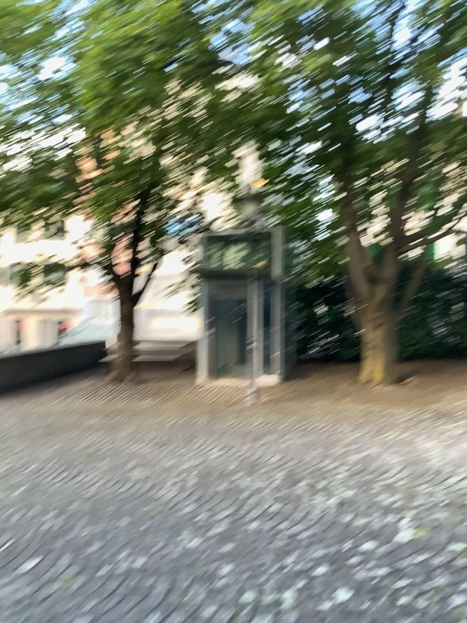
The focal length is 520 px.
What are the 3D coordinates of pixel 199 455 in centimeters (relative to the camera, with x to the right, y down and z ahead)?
(-31, 142, 486)

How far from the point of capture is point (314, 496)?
382cm

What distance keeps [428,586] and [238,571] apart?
0.96 meters

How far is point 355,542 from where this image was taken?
308 centimetres

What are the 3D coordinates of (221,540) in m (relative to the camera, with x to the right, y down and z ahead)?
(-0.07, 1.47, 3.22)

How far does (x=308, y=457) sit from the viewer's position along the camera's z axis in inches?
180

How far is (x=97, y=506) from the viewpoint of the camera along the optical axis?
3912mm

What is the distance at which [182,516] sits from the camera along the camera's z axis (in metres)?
3.65

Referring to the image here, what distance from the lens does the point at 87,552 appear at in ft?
10.4

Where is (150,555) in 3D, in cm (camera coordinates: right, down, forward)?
(-49, 149, 308)

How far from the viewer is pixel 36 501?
4.10 metres

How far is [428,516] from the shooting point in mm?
3320

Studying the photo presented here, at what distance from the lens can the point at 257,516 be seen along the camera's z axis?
3.58 meters

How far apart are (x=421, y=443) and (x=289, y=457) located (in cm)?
119
